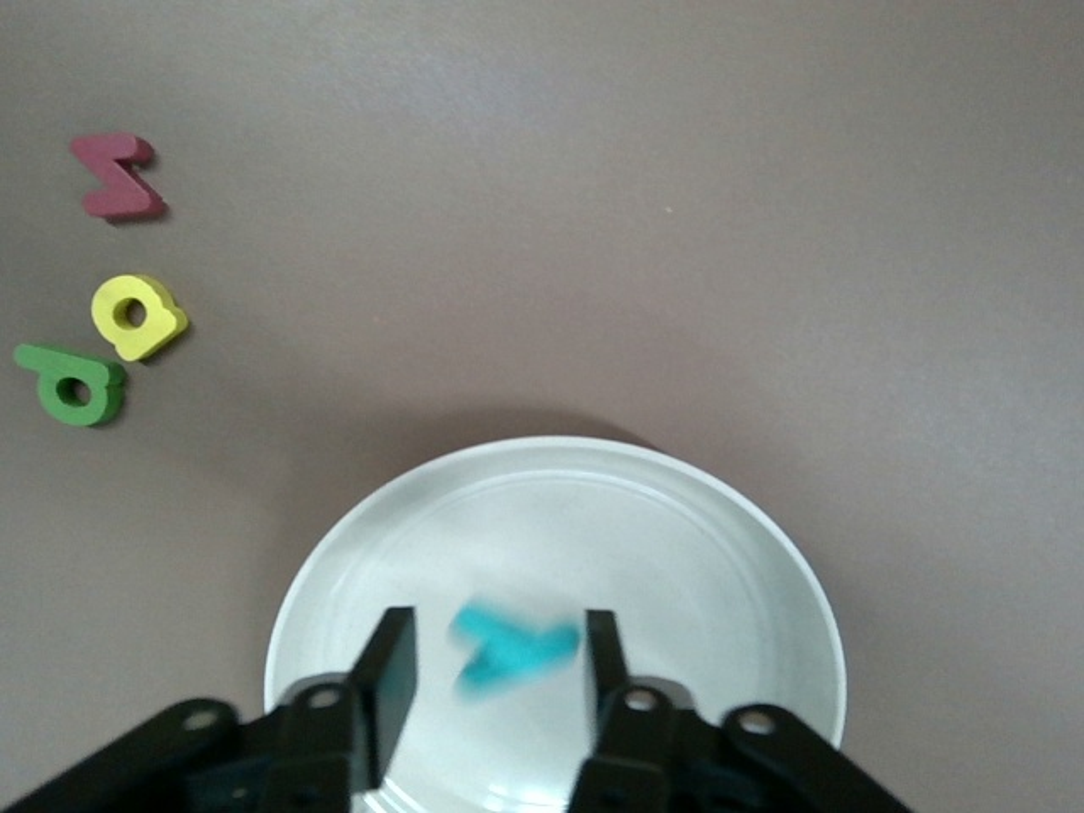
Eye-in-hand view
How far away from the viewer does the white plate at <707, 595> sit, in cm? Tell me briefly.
23.5 centimeters or so.
